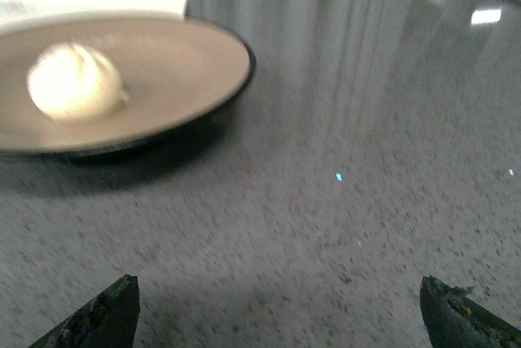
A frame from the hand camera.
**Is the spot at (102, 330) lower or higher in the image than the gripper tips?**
lower

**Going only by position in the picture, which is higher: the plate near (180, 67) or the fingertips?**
the plate near (180, 67)

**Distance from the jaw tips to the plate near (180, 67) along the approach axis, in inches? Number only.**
8.9

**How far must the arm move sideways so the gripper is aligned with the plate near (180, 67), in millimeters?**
left 60

